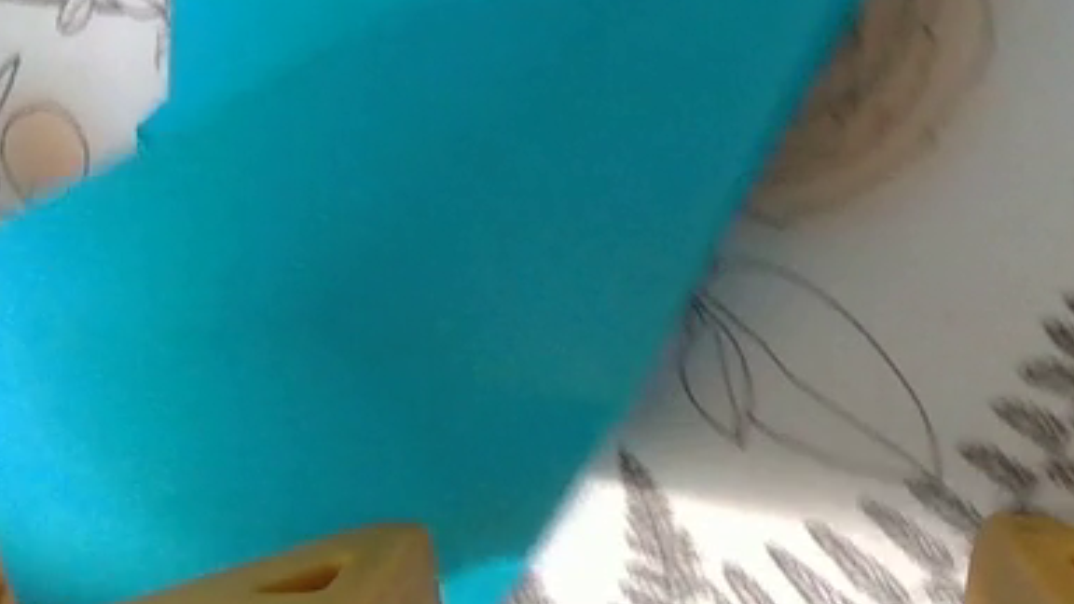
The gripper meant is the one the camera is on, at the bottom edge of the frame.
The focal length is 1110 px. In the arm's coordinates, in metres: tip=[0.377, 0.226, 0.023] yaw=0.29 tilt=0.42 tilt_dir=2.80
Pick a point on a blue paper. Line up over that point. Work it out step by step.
Blue paper: pixel (381, 286)
Spot straight below the gripper: (736, 528)
Offset right in the picture ≈ -0.031 m
Offset up in the picture ≈ 0.022 m
Picture right, in the arm's axes = (cos(yaw), sin(yaw)) = (cos(0.29), sin(0.29)) = (0.958, 0.286)
Picture up, in the arm's axes = (-sin(yaw), cos(yaw)) = (-0.286, 0.958)
Move = offset right × picture right + offset up × picture up = -0.031 × (0.958, 0.286) + 0.022 × (-0.286, 0.958) = (-0.036, 0.012) m
Target = tip + move = (0.377, 0.226) + (-0.036, 0.012) = (0.341, 0.238) m
Distance to move = √((-0.036)² + 0.012²) = 0.038 m
Lined up already (within 0.02 m)? 0.038 ≥ 0.02, so no
